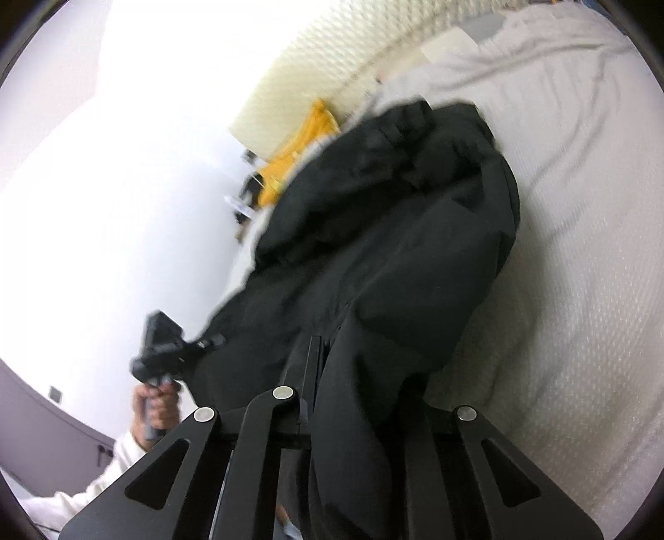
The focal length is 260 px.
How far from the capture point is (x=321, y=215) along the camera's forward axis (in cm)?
34.4

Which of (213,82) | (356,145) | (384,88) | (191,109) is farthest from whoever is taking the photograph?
(191,109)

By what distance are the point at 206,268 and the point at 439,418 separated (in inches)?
63.82

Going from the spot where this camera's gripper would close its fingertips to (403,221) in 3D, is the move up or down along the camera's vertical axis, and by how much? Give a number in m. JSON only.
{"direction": "up", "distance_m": 0.099}

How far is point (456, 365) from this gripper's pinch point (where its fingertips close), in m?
0.10

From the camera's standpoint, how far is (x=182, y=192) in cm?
142.4

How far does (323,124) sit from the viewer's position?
3.123ft

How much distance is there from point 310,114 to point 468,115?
3.069ft

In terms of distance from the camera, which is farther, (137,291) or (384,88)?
(137,291)

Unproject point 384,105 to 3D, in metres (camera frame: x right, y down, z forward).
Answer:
(0.139, -0.448, 0.546)

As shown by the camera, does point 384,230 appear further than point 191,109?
No

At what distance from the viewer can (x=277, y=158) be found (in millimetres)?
1241

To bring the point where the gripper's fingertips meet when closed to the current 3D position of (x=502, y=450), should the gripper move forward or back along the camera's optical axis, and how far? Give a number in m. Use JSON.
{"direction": "back", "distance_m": 0.081}

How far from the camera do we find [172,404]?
30.1 cm

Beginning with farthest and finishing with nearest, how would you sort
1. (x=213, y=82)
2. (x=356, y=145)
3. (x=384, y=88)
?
1. (x=213, y=82)
2. (x=384, y=88)
3. (x=356, y=145)

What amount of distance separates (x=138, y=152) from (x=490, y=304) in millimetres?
2015

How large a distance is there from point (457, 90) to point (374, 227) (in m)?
0.40

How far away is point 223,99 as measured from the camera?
1.10 metres

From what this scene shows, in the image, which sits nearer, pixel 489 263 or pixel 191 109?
pixel 489 263

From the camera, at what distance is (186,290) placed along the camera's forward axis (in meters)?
1.35

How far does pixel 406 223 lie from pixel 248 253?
88.9 centimetres

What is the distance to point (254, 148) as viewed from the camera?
4.304 ft

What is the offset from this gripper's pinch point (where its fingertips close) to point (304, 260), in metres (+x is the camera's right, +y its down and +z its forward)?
(-0.046, -0.063, 0.289)

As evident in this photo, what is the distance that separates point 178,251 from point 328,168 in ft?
4.64

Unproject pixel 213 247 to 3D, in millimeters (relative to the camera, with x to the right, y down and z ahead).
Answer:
(-773, -186, 1516)

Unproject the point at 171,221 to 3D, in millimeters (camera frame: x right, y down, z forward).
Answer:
(-1021, -349, 1354)

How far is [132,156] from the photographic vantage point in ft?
3.90
